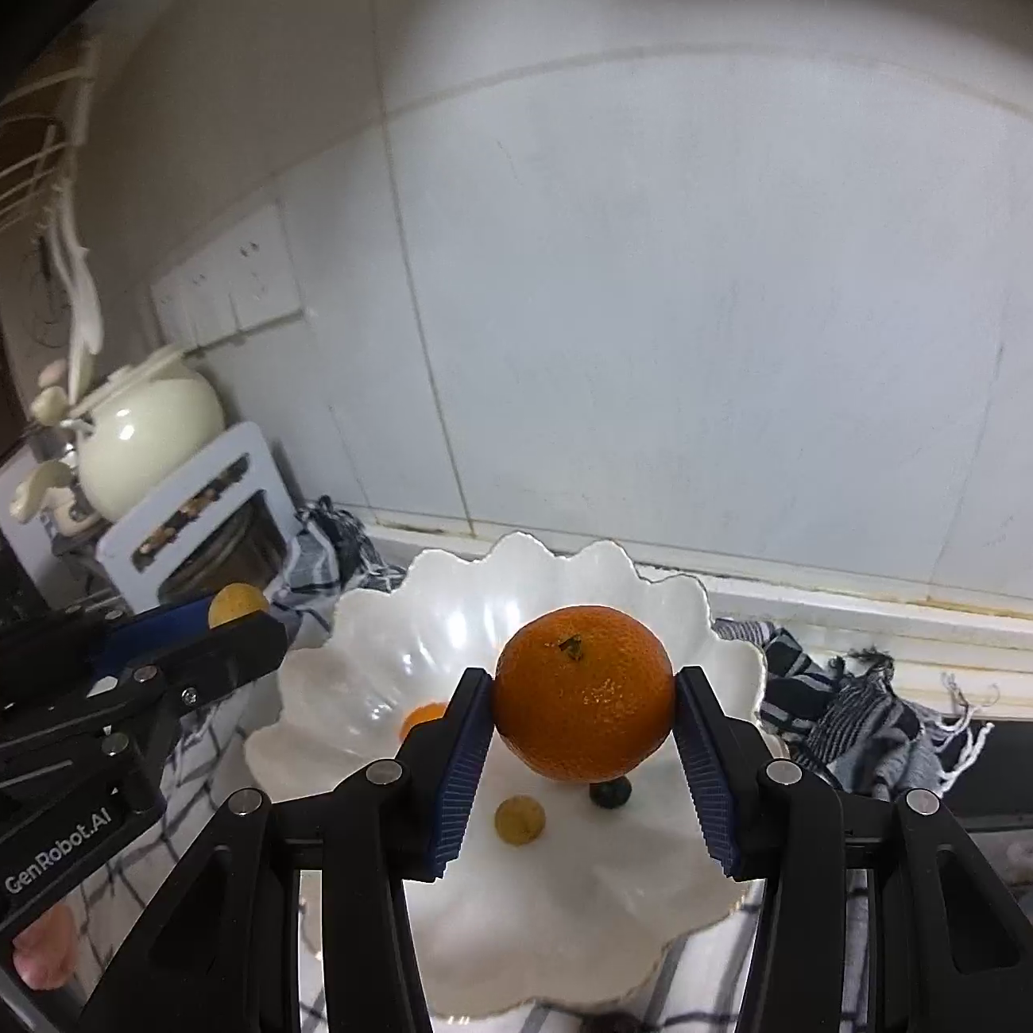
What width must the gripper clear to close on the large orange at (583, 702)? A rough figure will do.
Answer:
approx. 44 mm
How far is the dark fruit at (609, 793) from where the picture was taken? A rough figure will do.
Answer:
approx. 236 mm
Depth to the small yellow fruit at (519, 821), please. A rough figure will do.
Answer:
approx. 219 mm
